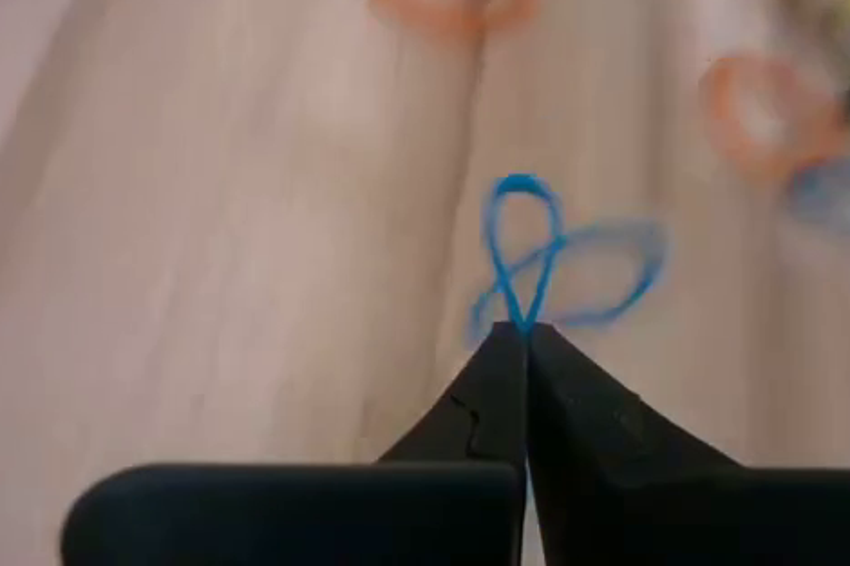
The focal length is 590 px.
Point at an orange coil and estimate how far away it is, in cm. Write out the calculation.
Location: (765, 163)
Endpoints: (707, 71), (820, 161)
Size in pixels = sqrt((820 - 707)^2 + (161 - 71)^2) = 144 px
True size: about 6.3 cm
Distance = focal length * true size / size in pixels = 590 * 6.3 / 144 = 25.8 cm
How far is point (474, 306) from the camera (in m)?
0.191
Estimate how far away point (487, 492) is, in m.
0.034
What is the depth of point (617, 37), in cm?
24.7
